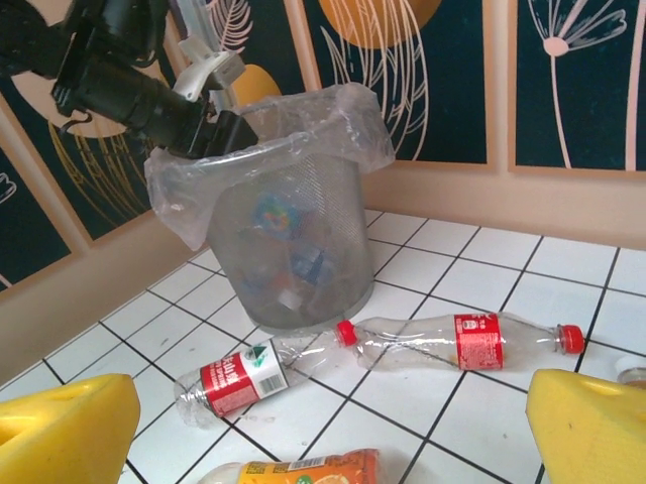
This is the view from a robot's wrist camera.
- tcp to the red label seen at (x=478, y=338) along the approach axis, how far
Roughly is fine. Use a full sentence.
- In the gripper's forward direction, the gap from the tips to the red label seen at (x=478, y=338) measures 27 cm.
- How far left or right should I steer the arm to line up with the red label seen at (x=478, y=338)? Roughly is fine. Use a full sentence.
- In the left-right direction, the red label seen at (x=478, y=338) is displaced from the claw by 16 cm right.
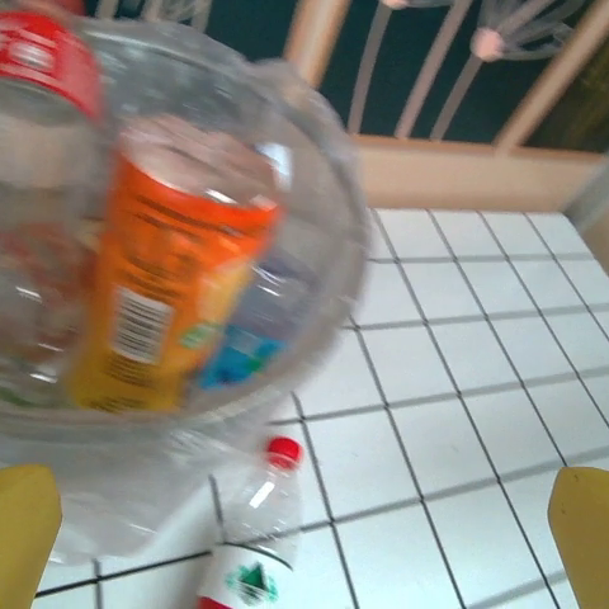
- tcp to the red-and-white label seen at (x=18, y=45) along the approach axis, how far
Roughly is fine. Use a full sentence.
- In the gripper's forward direction, the gap from the tips to the red-and-white label seen at (x=18, y=45) measures 17 cm.
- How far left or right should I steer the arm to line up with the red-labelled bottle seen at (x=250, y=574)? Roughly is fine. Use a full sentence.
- In the left-right direction, the red-labelled bottle seen at (x=250, y=574) is displaced from the claw by 4 cm left.
